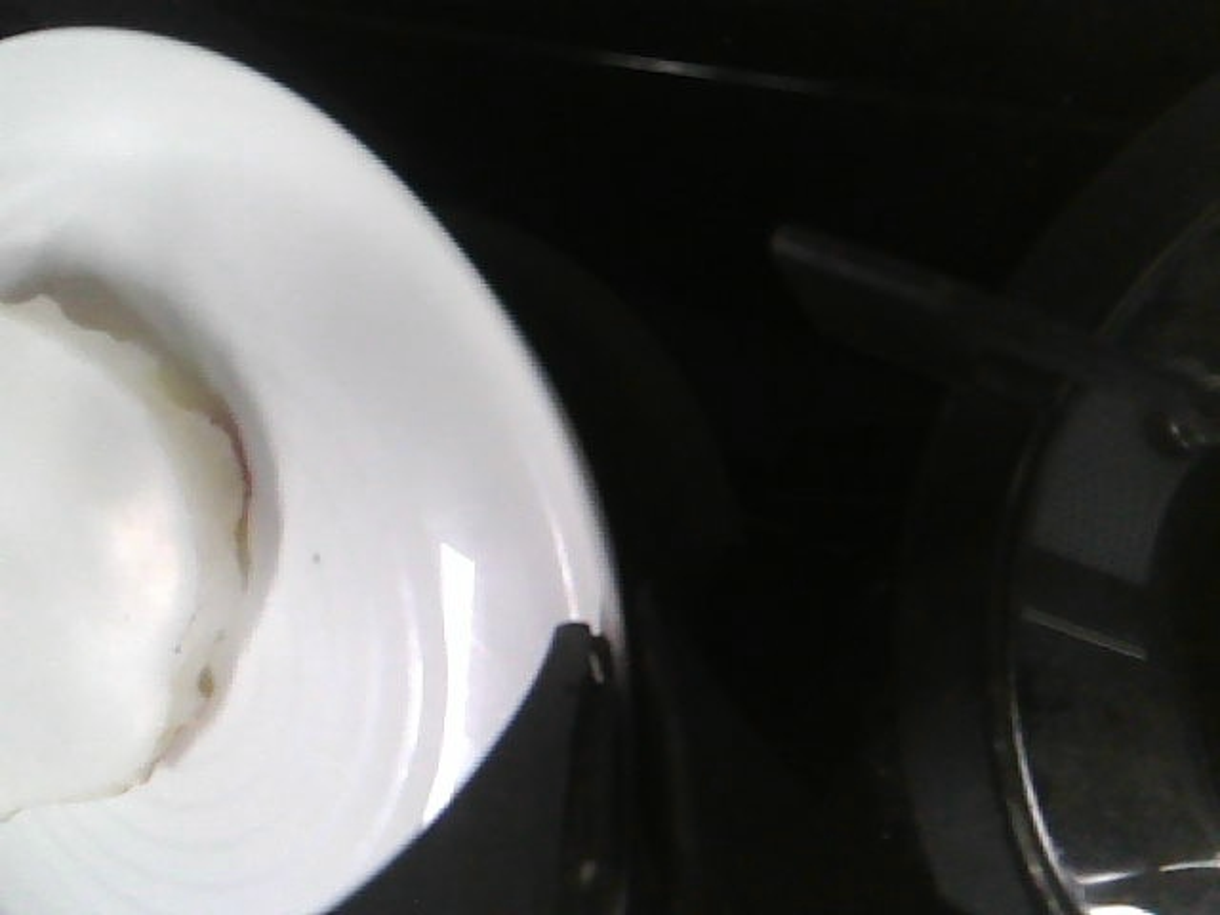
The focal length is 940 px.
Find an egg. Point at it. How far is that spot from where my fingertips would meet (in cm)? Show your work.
Where the fingertips would meet: at (628, 693), depth ≈ 11.7 cm
Egg: at (121, 462), depth ≈ 14.3 cm
Forward = object depth - fingertip depth = 14.3 - 11.7 = 2.6 cm
Right of the fingertips ≈ -7.6 cm
Down from the fingertips ≈ -2.8 cm
Straight-line distance = √(forward² + right² + down²) = √(2.6² + (-7.6)² + (-2.8)²) = 8.5 cm
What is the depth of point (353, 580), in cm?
13.9
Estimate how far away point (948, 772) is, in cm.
12.4
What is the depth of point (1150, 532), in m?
0.119
